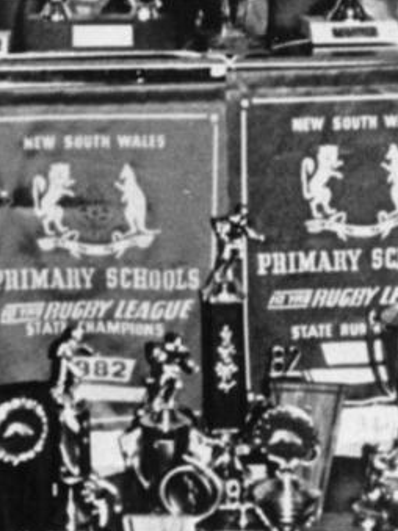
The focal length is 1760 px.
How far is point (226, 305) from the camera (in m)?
2.709
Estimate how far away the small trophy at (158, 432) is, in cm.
253.1
